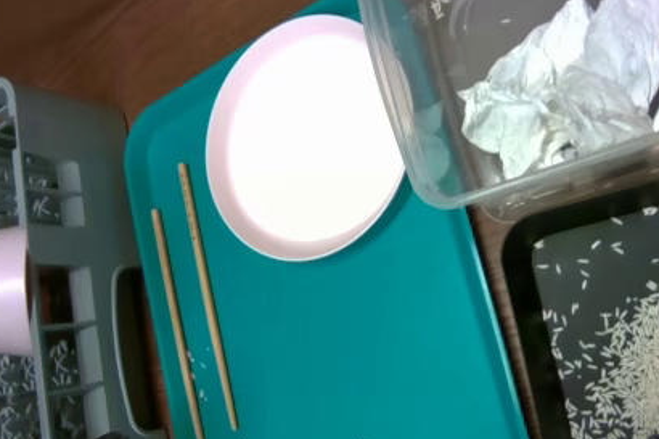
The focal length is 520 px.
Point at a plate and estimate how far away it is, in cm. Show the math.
Pixel: (304, 161)
Opposite edges: (264, 35), (329, 252)
Size in the image = sqrt((329 - 264)**2 + (252 - 35)**2) = 227 px
Actual size ~ 18.2 cm
Distance from the camera = focal length * actual size / size in the image = 520 * 18.2 / 227 = 41.7 cm
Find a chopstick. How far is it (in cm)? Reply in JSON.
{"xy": [184, 168], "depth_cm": 46.8}
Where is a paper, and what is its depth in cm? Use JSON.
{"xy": [558, 103], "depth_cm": 29.4}
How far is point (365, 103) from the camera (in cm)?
38.6
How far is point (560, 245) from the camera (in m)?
0.324
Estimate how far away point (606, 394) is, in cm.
30.9
